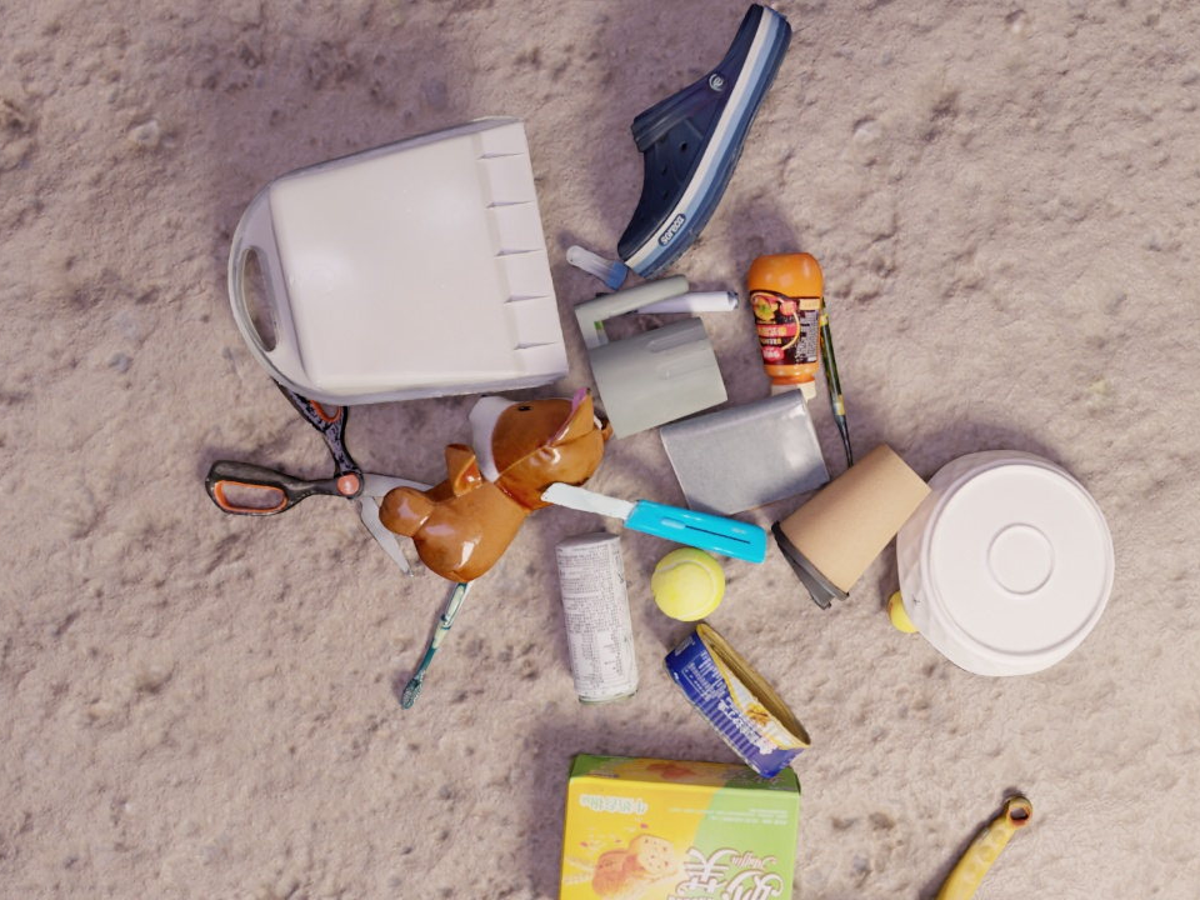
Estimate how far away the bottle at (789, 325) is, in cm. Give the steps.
Opposite edges: (782, 253), (782, 392)
Physical size parallel to the image plane ≈ 12.3 cm
Size in the image = 392 − 253 = 139 px
Focal length ≈ 1150 px
Distance = focal length × physical size / size in the image = 1150 × 12.3 / 139 = 101.8 cm
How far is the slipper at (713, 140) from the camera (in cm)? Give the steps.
Opposite edges: (758, 3), (638, 276)
Physical size parallel to the image plane ≈ 25.2 cm
Size in the image = √((758 − 638)² + (276 − 3)²) = 298 px
Distance = focal length × physical size / size in the image = 1150 × 25.2 / 298 = 97.2 cm
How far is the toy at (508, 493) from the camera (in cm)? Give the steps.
Opposite edges: (420, 557), (586, 390)
Physical size parallel to the image plane ≈ 20.1 cm
Size in the image = √((586 − 420)² + (557 − 390)²) = 235 px
Distance = focal length × physical size / size in the image = 1150 × 20.1 / 235 = 98.4 cm
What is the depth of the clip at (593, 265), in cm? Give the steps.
Opposite edges: (568, 248), (624, 282)
Physical size parallel to the image plane ≈ 5.9 cm
Size in the image = √((624 − 568)² + (282 − 248)²) = 66 px
Distance = focal length × physical size / size in the image = 1150 × 5.9 / 66 = 102.8 cm
